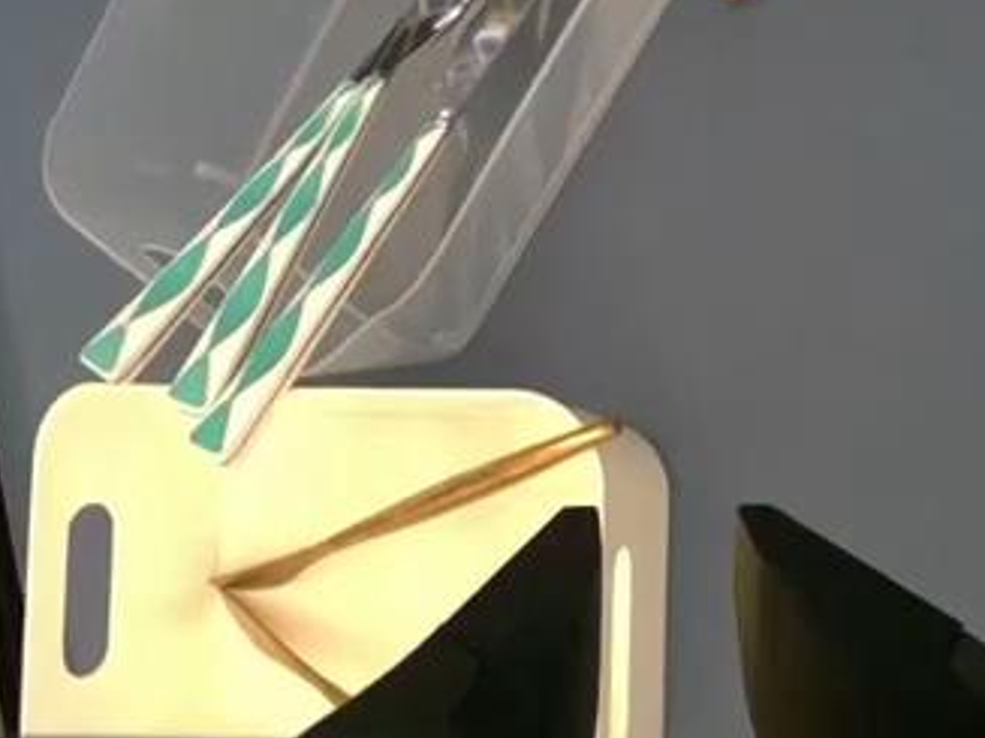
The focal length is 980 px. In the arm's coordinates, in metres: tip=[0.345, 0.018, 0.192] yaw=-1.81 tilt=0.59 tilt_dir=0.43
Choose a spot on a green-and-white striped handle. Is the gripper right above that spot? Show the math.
Green-and-white striped handle: at (293, 335)
Spot straight below the gripper: (862, 502)
Offset right in the picture ≈ -0.139 m
Offset up in the picture ≈ 0.045 m
Picture right, in the arm's axes = (cos(yaw), sin(yaw)) = (cos(-1.81), sin(-1.81)) = (-0.237, -0.972)
Picture up, in the arm's axes = (-sin(yaw), cos(yaw)) = (0.972, -0.237)
Move = offset right × picture right + offset up × picture up = -0.139 × (-0.237, -0.972) + 0.045 × (0.972, -0.237) = (0.077, 0.124) m
Goal = tip + move = (0.345, 0.018) + (0.077, 0.124) = (0.422, 0.142) m
Length of the move = √(0.077² + 0.124²) = 0.146 m
Lined up (within 0.02 m)? 0.146 ≥ 0.02, so no
